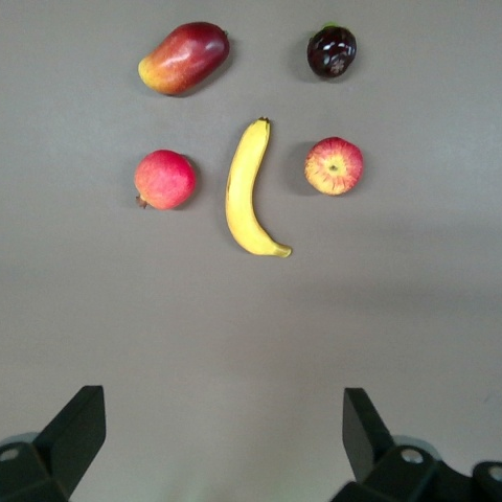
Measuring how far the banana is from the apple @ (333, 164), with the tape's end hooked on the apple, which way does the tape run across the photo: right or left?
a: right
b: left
b
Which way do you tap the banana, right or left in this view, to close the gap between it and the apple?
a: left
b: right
b
